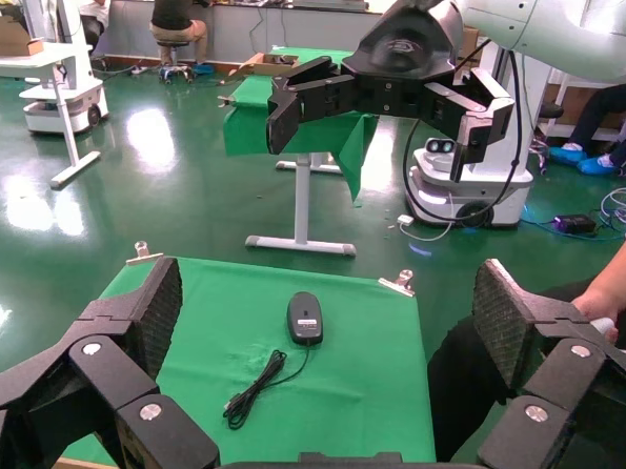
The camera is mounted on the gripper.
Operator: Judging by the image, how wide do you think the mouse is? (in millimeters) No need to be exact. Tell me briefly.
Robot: Just about 64 mm.
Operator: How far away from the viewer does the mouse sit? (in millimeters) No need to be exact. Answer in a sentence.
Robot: It's roughly 851 mm from the lens.
